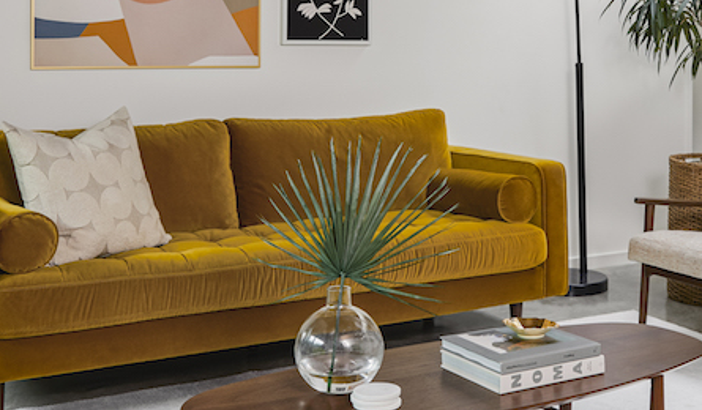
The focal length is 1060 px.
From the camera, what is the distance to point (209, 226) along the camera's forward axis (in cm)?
433

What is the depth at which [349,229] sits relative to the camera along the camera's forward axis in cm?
234

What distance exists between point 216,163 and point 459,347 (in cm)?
203

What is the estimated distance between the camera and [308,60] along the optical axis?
16.1 ft

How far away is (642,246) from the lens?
4.18m

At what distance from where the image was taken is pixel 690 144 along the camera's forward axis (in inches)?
233

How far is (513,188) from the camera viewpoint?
169 inches

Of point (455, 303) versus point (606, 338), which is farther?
point (455, 303)

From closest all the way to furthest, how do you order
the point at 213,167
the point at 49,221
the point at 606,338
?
the point at 606,338 < the point at 49,221 < the point at 213,167

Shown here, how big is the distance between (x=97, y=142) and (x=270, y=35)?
1.16 m

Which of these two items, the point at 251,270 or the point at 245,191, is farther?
the point at 245,191

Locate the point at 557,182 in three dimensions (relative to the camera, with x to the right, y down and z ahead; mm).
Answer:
(866, -94, 4363)

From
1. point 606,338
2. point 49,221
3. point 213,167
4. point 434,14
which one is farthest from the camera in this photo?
point 434,14

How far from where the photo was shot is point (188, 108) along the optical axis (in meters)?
4.71

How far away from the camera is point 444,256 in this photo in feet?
13.2

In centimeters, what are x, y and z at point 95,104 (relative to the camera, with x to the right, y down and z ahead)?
(-104, -42, 452)

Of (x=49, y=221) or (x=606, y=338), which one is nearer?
(x=606, y=338)

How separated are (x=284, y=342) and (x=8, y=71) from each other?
60.3 inches

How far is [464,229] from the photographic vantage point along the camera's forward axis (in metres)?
4.16

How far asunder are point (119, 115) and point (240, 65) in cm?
79

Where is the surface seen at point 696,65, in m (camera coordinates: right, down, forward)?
(1.76, -0.71, 5.21)

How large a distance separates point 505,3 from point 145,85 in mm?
1875

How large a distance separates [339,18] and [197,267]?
5.68 feet
